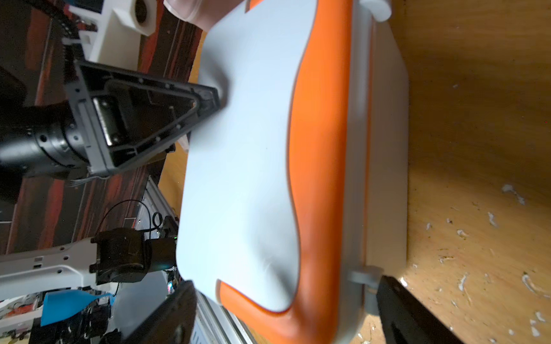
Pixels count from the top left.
Comparing the spot at (x=80, y=74) with the spot at (x=454, y=298), the object at greater depth is the spot at (x=454, y=298).
Comparing the spot at (x=454, y=205) with the spot at (x=280, y=109), the object at greater depth is the spot at (x=454, y=205).
Seen from the camera, the spot at (x=234, y=201) lies at a depth of 0.134 metres.
The 3D distance between the spot at (x=80, y=74) and the spot at (x=280, y=109) comes to 0.119 metres.
The straight-line distance between the spot at (x=534, y=183) and the spot at (x=234, y=201) is 0.217 metres.
Measured from the camera, the spot at (x=534, y=183) is 0.149 metres away.
Measured point to point, the spot at (x=261, y=13) and the spot at (x=454, y=205) are 0.210 metres apart.
The spot at (x=261, y=13) sits 0.140 metres from the camera.
